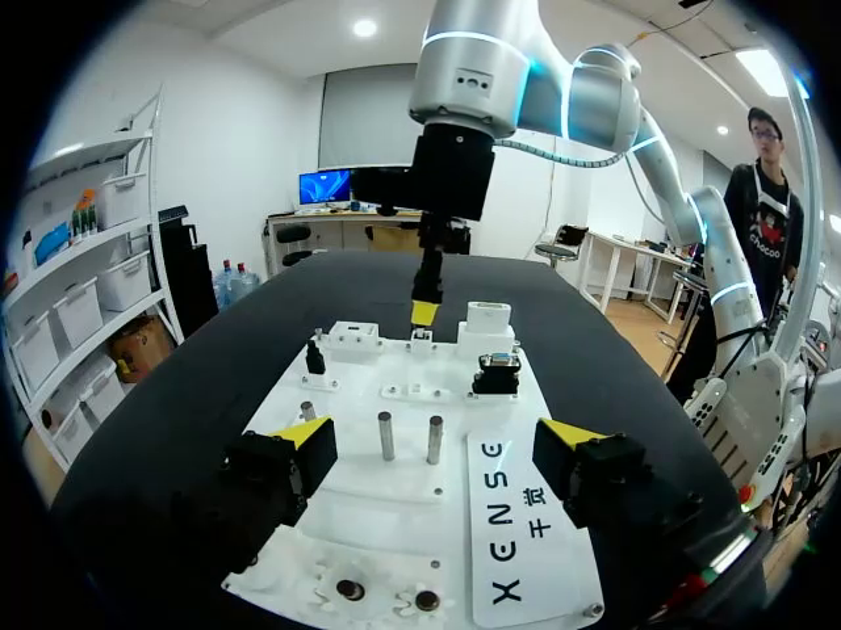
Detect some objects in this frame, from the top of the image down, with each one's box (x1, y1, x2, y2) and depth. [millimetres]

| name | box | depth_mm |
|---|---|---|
| computer monitor | [300, 169, 351, 205] | 2583 |
| white desk | [267, 209, 423, 276] | 2260 |
| black office chair | [535, 224, 589, 269] | 1919 |
| black office chair | [276, 224, 313, 266] | 2062 |
| white desk | [577, 231, 691, 323] | 1948 |
| white connector block | [457, 302, 515, 358] | 285 |
| black connector | [306, 340, 326, 375] | 227 |
| black connector | [472, 353, 520, 395] | 222 |
| silver metal peg | [378, 411, 396, 461] | 154 |
| silver metal peg | [427, 416, 443, 465] | 155 |

